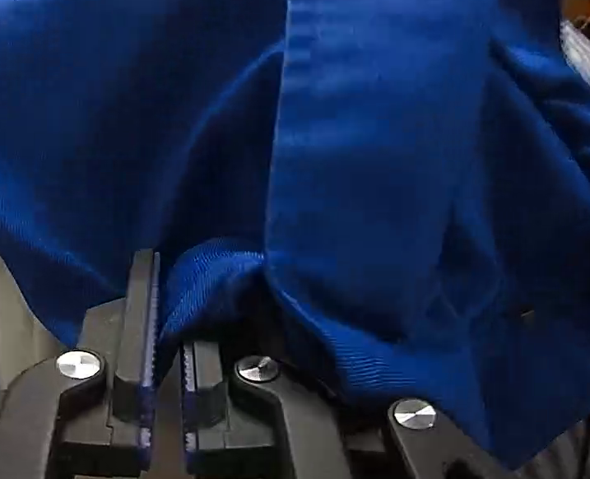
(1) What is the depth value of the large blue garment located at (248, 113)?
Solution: Approx. 11.4 centimeters.
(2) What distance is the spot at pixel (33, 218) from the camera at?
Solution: Approx. 11.5 centimeters.
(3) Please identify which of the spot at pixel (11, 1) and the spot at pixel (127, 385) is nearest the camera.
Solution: The spot at pixel (127, 385).
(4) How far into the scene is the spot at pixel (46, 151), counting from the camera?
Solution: Approx. 11.4 centimeters.
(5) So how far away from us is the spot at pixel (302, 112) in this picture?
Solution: Approx. 9.9 centimeters.
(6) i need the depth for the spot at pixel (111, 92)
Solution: Approx. 11.6 centimeters.
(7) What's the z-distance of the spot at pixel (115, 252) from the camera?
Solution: Approx. 12.0 centimeters.
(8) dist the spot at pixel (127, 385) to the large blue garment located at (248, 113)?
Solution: Approx. 6.8 centimeters.
